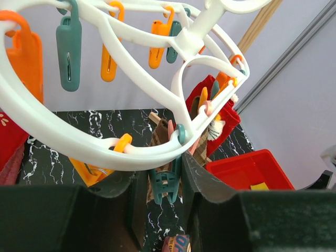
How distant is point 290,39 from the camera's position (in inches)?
27.00

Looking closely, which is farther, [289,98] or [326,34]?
[289,98]

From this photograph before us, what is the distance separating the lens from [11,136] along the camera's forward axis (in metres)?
0.49

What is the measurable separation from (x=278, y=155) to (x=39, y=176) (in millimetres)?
816

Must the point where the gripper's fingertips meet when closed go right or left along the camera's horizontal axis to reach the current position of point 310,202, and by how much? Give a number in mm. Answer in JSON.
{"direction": "right", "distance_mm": 25}

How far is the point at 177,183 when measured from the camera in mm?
130

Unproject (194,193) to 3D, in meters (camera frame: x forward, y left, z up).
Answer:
(0.071, -0.009, -0.023)

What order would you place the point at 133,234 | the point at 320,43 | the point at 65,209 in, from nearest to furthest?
the point at 65,209
the point at 133,234
the point at 320,43

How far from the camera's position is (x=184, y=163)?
11.1 cm

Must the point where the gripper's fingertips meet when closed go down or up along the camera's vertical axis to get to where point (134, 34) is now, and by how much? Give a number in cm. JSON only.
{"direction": "up", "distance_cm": 8.8}

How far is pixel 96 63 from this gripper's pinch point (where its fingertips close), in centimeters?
47.3

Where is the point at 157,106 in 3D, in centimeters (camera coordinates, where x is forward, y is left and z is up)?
(77.2, 4.3, 8.1)

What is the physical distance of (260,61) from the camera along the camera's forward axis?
732 mm

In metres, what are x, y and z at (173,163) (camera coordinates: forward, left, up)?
(0.124, -0.003, -0.022)

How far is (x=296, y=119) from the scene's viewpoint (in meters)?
0.73

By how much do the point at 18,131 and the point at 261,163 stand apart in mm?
772

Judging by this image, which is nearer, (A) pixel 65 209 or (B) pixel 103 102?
(A) pixel 65 209

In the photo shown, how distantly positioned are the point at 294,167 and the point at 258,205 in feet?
2.82

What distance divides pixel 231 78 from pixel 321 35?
633 millimetres

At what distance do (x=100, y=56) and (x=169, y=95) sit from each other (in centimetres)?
46.1

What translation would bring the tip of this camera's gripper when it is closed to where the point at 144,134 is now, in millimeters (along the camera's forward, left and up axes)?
(542, 81, -2)

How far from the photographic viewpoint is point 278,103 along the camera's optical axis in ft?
2.59

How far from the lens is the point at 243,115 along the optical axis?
0.94 metres

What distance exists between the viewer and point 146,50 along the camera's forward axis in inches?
21.82

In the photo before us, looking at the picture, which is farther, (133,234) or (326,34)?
(326,34)

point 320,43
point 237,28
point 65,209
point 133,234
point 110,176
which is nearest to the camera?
point 65,209

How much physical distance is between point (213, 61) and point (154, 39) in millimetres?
66
